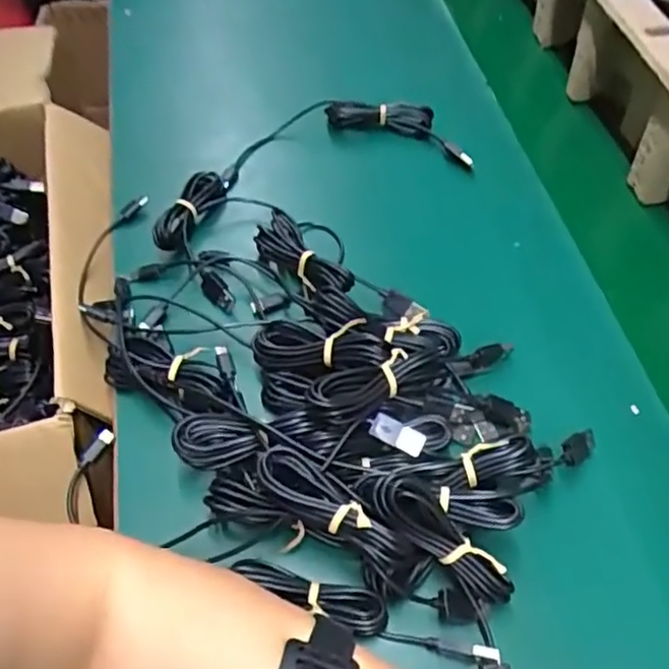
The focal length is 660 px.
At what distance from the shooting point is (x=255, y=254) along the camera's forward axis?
0.493m

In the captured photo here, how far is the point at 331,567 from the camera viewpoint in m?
0.376

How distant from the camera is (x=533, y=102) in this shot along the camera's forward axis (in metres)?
0.649

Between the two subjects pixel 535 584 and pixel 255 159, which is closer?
pixel 535 584

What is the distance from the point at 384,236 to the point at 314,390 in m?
0.297

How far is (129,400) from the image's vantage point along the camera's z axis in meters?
0.438

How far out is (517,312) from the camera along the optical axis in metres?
0.583

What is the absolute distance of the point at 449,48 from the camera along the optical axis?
1.022 meters

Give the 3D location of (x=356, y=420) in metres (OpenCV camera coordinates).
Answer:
(0.013, 0.049, 0.381)

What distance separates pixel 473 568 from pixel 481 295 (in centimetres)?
32.1

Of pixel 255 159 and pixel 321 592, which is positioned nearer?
pixel 321 592

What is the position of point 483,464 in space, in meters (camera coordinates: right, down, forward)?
(0.083, 0.072, 0.369)

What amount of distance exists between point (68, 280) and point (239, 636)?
317mm

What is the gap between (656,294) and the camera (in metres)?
0.552

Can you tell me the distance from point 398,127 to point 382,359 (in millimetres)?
267

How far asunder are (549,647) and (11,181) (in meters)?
0.627

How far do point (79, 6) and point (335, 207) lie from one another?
0.669m

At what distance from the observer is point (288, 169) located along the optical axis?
594 mm

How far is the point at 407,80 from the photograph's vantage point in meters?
1.099

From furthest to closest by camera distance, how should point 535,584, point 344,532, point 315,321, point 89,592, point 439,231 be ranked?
point 439,231 > point 315,321 > point 535,584 > point 344,532 > point 89,592

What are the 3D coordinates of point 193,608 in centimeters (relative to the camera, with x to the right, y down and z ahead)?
(-6.4, 12.5, 30.2)

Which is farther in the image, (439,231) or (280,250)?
(439,231)

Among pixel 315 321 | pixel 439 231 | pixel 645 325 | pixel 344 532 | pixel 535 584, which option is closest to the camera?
pixel 344 532
